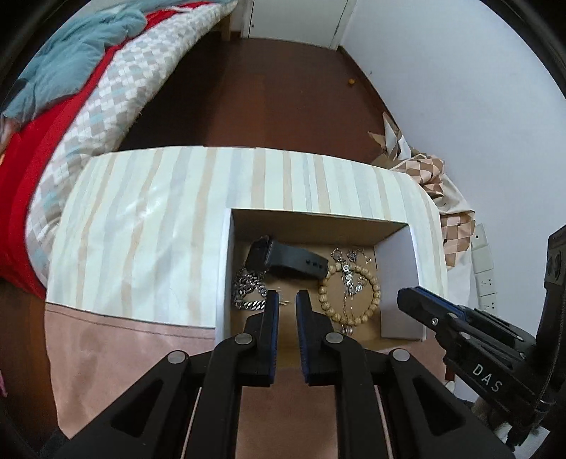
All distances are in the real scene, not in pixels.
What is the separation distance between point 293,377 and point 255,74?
1446mm

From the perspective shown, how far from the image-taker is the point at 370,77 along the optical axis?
1.140 m

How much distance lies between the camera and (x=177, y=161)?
9.55 inches

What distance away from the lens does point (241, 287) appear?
203mm

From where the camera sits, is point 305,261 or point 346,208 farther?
point 346,208

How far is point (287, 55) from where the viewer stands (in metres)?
1.223

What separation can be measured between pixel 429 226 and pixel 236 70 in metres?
1.388

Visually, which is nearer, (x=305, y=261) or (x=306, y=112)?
(x=305, y=261)

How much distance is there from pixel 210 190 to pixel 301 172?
0.116 meters

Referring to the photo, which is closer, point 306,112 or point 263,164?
point 263,164

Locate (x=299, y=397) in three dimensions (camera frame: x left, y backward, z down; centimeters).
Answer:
(-1.5, -18.0, 16.3)

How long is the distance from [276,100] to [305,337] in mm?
1177

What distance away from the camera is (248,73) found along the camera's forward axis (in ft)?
3.378

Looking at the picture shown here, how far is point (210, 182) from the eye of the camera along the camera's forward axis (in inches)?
9.49

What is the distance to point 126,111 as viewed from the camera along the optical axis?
283 millimetres

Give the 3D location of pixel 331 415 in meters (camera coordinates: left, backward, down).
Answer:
(-0.051, -0.176, 0.193)

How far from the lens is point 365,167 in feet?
0.971

